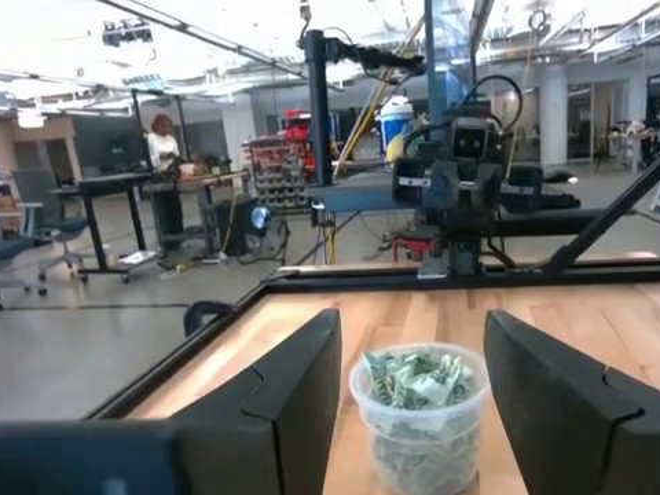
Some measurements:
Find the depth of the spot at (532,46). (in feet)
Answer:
11.7
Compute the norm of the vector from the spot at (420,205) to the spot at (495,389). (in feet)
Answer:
1.6
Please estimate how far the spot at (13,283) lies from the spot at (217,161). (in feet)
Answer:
5.8
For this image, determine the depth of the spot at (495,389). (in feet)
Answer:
0.3
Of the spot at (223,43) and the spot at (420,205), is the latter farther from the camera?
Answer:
No
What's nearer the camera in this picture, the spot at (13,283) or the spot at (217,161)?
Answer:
spot at (13,283)
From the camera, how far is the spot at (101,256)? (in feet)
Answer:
11.7
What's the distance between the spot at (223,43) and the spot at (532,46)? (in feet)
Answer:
8.7
